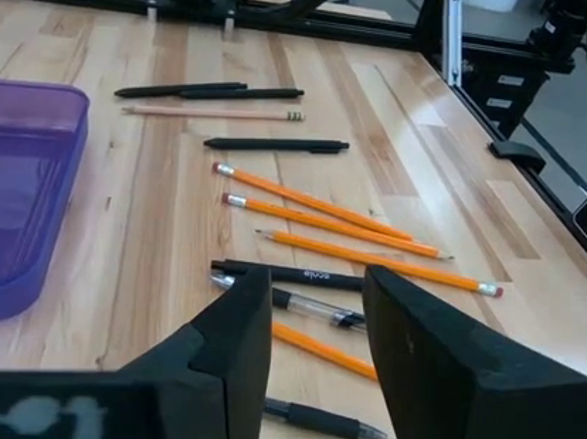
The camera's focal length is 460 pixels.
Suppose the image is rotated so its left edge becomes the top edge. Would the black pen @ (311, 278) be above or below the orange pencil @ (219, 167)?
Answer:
below
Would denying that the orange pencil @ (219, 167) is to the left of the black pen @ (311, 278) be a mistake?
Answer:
yes
